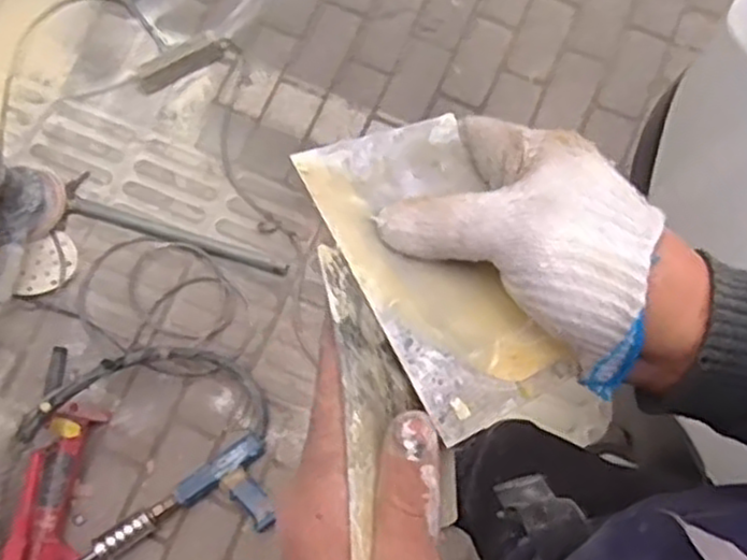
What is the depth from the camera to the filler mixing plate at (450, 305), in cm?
34.5
